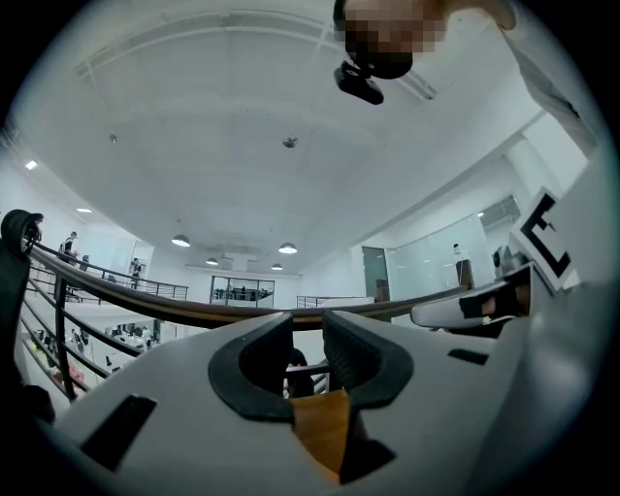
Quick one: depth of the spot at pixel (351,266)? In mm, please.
Estimated at 3655 mm.

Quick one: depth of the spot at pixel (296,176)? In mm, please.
Estimated at 2691 mm.

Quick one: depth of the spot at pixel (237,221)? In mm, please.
Estimated at 3832 mm.

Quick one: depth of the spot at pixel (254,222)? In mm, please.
Estimated at 3959 mm.

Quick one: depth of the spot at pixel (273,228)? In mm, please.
Estimated at 4301 mm.

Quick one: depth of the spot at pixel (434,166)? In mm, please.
Estimated at 1434 mm.

